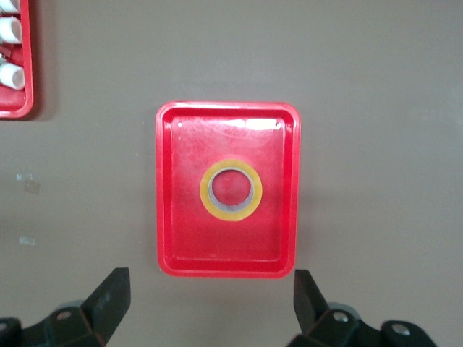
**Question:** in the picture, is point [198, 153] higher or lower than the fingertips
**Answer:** higher

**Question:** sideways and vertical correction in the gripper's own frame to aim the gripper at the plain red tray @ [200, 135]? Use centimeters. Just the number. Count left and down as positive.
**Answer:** (+5.0, -9.1)

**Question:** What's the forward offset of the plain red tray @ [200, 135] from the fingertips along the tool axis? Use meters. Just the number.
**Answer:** 0.389

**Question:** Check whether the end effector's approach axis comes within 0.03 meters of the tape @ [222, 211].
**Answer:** no

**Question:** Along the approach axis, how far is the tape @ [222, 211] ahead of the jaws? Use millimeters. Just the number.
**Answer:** 337

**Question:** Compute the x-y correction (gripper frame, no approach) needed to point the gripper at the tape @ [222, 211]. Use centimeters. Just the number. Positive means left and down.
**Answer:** (+0.6, +4.6)

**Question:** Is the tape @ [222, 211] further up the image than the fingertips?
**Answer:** yes

